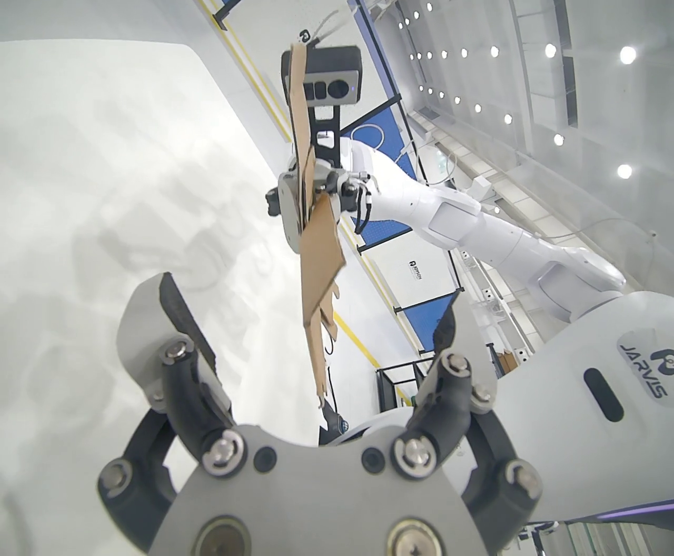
I want to know how far the spot at [337, 38] is from the camera.

2.20 metres.

closest to cam between the spot at [519, 137] and the spot at [415, 77]?

The spot at [519, 137].

What's the straight distance from the spot at [544, 479] over to the spot at [337, 38]?

3.14 metres.

How far away does the spot at [443, 358] sit from the point where this was shot?

0.08 metres.

How far does the camera sit from the spot at [544, 479]?

0.31 metres.

Camera-to-spot at [537, 448] range?

0.33 metres.

I'd like the distance from the camera to the spot at [577, 122].

3.43 metres.

What's the distance between the spot at [537, 448] and the spot at [443, 358]?

0.41 metres.

